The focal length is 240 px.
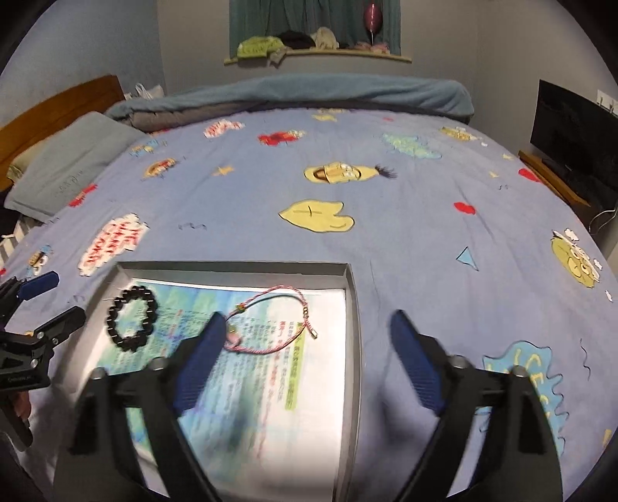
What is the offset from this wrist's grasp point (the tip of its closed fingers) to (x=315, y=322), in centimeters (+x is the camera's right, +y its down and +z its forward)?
(0.7, 2.3, 7.0)

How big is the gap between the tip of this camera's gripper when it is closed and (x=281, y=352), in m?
0.07

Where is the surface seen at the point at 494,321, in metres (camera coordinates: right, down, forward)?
(0.186, 0.068, 0.172)

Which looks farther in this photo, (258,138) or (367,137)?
(258,138)

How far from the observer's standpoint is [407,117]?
73.2cm

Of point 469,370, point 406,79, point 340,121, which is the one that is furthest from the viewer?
point 406,79

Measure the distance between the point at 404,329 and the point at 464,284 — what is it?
17.1cm

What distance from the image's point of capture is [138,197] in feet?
1.40

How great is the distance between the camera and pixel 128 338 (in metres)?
0.19

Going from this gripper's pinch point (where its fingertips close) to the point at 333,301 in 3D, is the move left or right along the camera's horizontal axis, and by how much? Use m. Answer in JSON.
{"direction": "right", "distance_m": 0.024}

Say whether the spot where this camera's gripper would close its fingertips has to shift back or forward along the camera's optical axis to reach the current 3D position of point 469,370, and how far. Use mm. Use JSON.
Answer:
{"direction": "back", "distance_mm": 68}

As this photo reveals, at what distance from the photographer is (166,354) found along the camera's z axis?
0.606 ft

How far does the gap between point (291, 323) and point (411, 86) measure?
1037mm

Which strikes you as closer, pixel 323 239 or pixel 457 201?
pixel 323 239

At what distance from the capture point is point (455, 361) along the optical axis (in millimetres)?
67

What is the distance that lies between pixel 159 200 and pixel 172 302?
0.28 meters

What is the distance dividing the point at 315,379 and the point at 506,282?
0.775 ft

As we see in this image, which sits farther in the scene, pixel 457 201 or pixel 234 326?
pixel 457 201

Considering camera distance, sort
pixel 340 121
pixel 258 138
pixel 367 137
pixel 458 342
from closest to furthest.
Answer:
pixel 458 342, pixel 367 137, pixel 258 138, pixel 340 121

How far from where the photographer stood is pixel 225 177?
43.6 centimetres

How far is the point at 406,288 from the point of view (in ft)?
0.71

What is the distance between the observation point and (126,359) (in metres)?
0.18

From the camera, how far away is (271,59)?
4.956 feet

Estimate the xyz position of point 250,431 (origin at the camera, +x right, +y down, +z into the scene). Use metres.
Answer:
(-0.041, 0.132, 0.136)

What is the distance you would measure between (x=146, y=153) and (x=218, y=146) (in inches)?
12.77

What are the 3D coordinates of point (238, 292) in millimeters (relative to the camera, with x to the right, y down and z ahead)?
(-68, 40, 231)

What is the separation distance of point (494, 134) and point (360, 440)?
212.9cm
